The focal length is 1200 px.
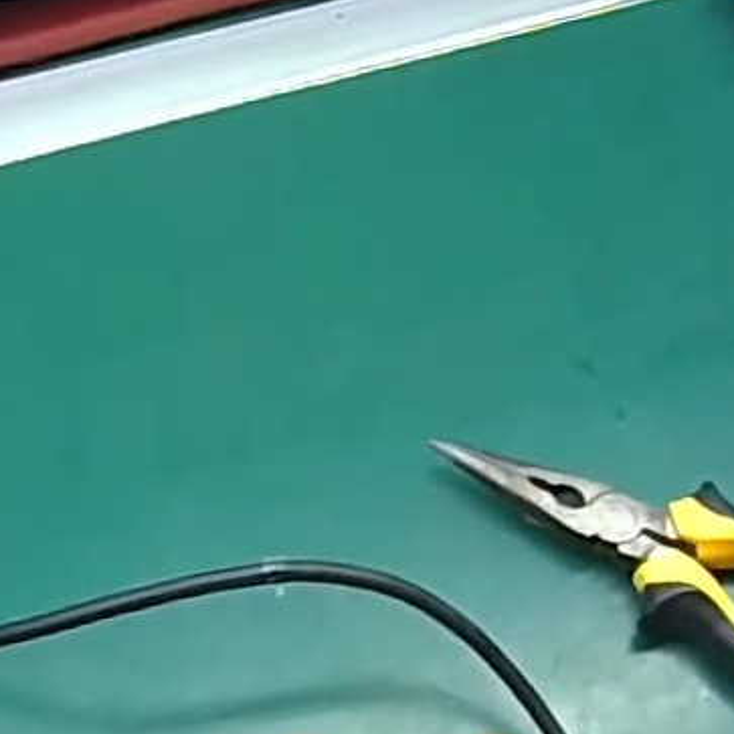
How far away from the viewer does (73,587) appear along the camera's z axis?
1.138 feet

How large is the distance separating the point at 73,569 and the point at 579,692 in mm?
147

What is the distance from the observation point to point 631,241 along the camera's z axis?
1.319 ft

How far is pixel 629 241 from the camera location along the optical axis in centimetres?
40.2

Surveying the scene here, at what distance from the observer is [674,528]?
33.1 centimetres

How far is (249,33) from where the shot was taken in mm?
456

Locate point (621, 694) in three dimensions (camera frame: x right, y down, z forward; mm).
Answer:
(71, 90, 325)

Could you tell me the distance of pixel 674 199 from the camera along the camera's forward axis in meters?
0.414

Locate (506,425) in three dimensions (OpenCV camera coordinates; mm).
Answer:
(44, 18, 373)

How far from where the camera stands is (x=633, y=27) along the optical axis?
0.446 meters

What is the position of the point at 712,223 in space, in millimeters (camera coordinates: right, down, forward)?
(120, -50, 406)

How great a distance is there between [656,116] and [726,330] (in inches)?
3.77

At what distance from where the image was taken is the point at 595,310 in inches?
15.29

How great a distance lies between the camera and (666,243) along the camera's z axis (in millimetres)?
401

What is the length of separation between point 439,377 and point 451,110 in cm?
10.8
